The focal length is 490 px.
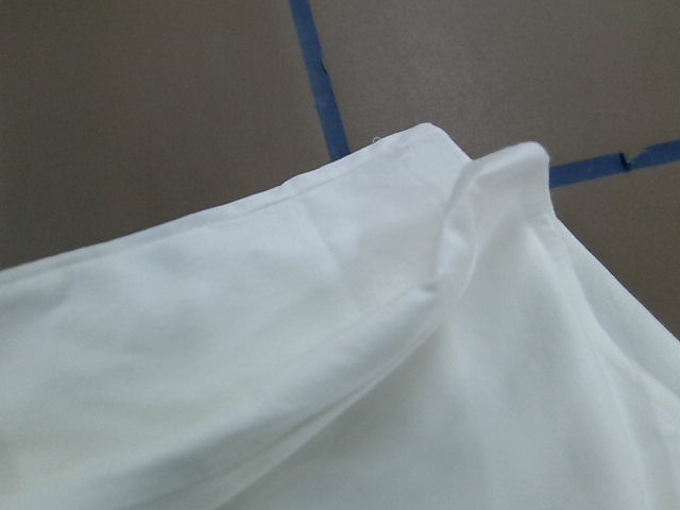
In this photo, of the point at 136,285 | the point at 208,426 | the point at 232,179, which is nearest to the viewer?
the point at 208,426

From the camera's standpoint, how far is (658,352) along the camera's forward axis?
0.20m

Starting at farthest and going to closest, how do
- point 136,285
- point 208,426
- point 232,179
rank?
1. point 232,179
2. point 136,285
3. point 208,426

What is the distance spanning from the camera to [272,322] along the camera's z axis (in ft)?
0.66

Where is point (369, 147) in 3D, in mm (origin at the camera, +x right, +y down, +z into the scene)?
(13, -49, 228)

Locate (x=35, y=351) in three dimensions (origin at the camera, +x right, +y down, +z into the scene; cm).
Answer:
(-12.4, 4.0, 19.8)

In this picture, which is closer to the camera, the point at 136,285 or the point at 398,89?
the point at 136,285

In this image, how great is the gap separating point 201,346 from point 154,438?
0.04 m

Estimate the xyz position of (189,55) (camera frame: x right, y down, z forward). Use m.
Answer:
(-0.076, -0.099, 0.245)

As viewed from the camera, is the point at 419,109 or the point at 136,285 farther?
the point at 419,109

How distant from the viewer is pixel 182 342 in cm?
19.8

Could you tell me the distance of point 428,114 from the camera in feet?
0.77

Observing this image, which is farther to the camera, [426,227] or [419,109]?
[419,109]

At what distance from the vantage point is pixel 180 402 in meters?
0.19

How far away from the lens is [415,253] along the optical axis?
20.7cm

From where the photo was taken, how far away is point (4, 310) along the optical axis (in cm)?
20.2

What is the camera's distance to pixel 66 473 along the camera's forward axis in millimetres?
184

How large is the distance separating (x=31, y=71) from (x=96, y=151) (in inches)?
2.32

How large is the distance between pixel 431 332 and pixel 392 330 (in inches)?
0.67

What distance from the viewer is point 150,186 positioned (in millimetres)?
225

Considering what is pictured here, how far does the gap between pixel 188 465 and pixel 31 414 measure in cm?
6.7

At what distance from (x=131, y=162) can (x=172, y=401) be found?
4.41 inches
